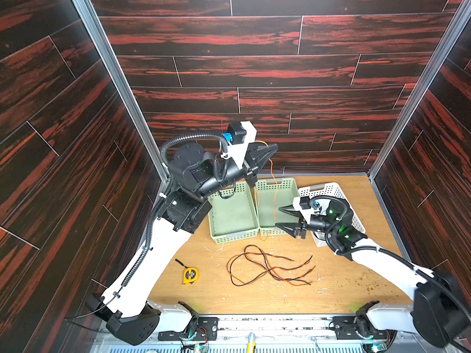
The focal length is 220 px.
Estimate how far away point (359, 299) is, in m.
0.821
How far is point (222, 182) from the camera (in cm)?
46.0
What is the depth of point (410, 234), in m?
0.952
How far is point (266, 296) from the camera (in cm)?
82.5
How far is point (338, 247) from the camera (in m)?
0.618
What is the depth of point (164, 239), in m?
0.409
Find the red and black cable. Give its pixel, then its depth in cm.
(283, 279), 85.7 cm
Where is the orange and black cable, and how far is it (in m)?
(242, 269), 0.894 m
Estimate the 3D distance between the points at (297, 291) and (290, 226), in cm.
32.9
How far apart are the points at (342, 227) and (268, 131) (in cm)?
58.0
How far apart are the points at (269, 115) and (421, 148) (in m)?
0.637
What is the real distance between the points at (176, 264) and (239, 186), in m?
0.461
